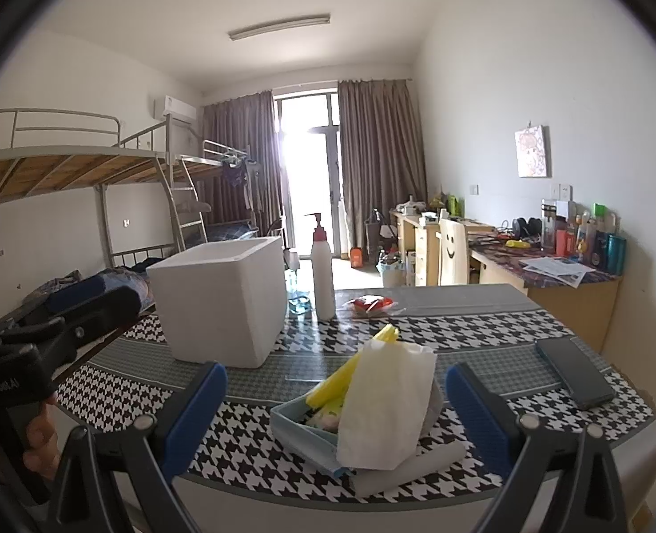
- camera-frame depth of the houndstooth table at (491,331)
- About 40.3 cm.
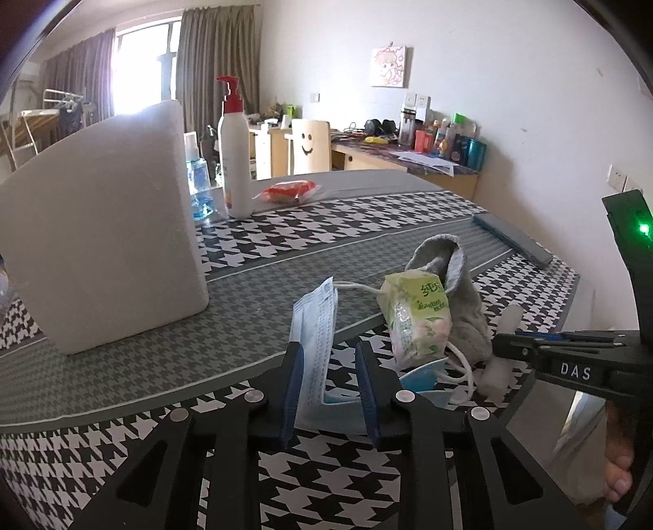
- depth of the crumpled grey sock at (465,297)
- About 20.2 cm.
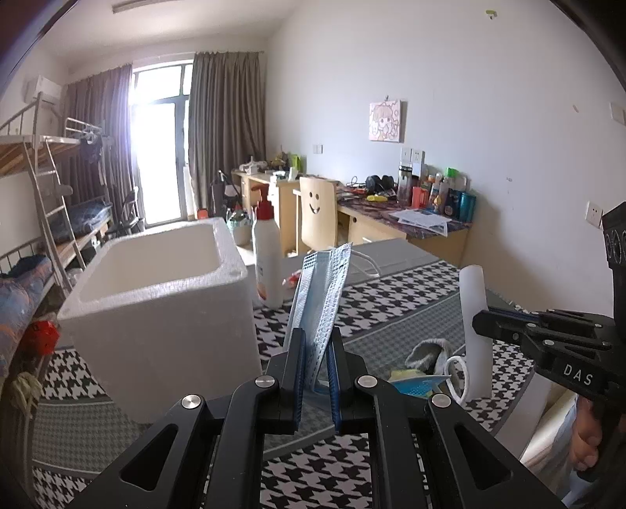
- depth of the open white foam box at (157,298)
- About 13.9 cm.
